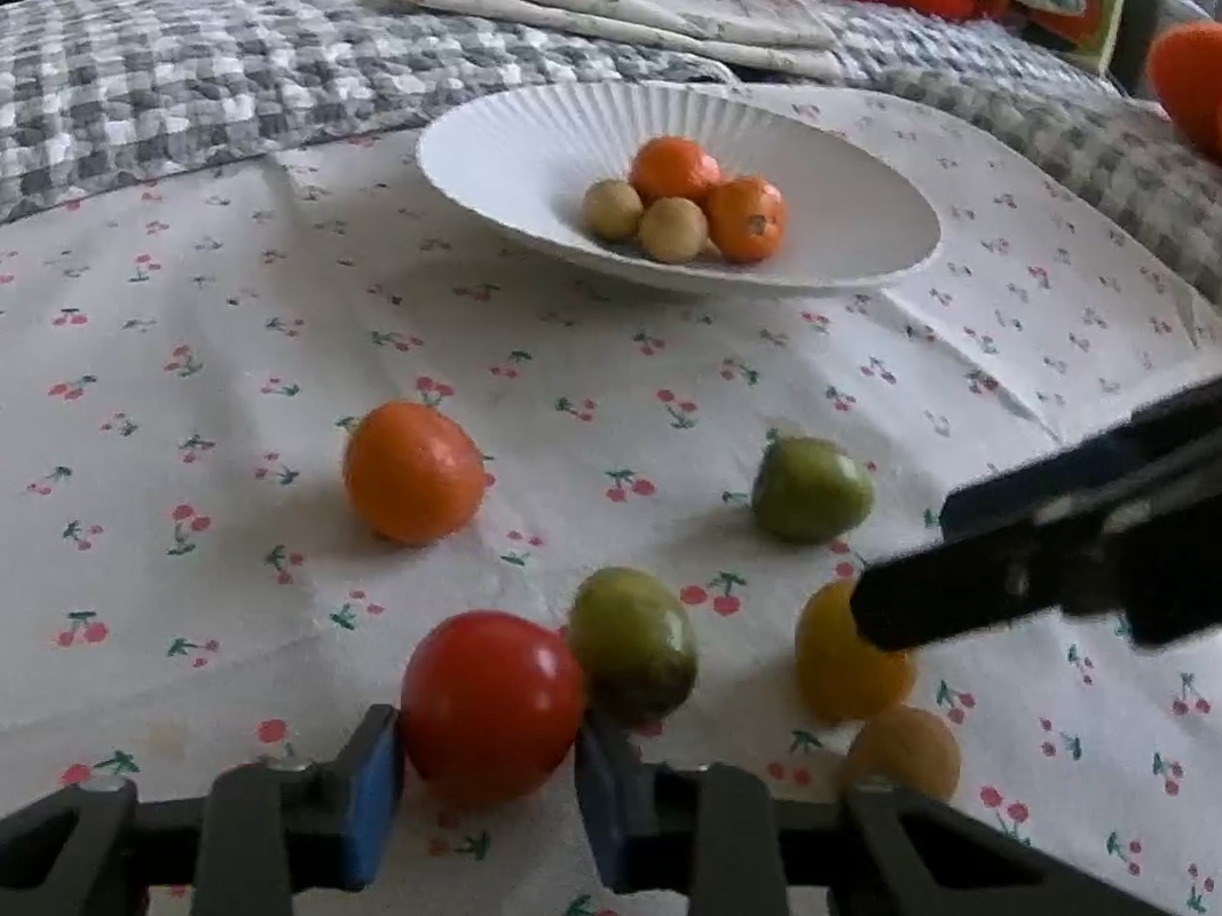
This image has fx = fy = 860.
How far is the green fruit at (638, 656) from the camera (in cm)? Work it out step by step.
Physical span: about 3.5 cm
Endpoints: (606, 568), (662, 719)
Span in the image = sqrt((662 - 606)^2 + (719 - 568)^2) = 161 px
Depth = focal length * physical span / span in the image = 860 * 3.5 / 161 = 18.7 cm
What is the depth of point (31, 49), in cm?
39.2
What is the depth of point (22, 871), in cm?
7.3
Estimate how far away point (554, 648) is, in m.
0.14
